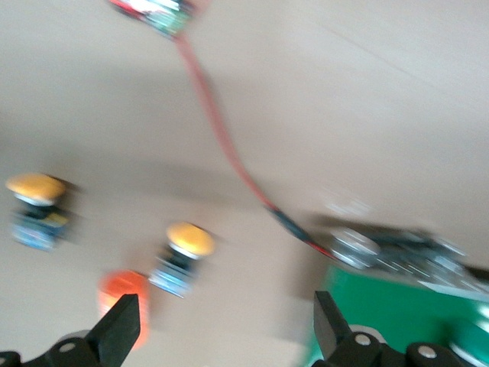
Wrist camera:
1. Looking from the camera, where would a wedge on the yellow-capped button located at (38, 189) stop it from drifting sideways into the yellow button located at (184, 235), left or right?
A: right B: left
A
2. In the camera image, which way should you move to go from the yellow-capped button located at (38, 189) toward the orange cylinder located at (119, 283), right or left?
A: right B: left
A
